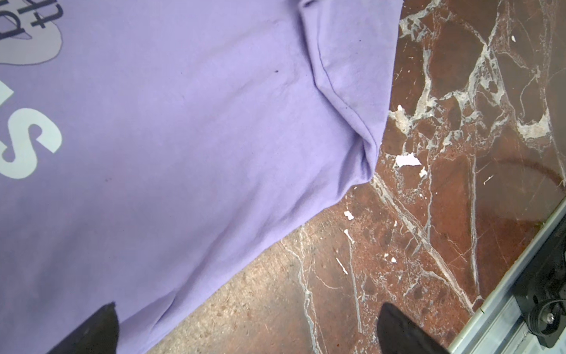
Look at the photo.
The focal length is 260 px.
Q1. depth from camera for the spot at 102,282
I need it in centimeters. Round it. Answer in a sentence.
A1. The spot at 102,282 has a depth from the camera of 13 cm.

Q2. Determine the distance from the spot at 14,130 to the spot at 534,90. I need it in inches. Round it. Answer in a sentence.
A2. The distance separating the spot at 14,130 and the spot at 534,90 is roughly 18 in.

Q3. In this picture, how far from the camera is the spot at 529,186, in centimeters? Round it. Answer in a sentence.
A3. From where the picture was taken, the spot at 529,186 is about 31 cm away.

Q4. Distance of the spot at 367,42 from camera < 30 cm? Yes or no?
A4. yes

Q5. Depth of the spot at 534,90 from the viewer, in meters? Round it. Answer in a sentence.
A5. The spot at 534,90 appears at a camera distance of 0.33 m.

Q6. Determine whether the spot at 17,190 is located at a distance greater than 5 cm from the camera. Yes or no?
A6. yes

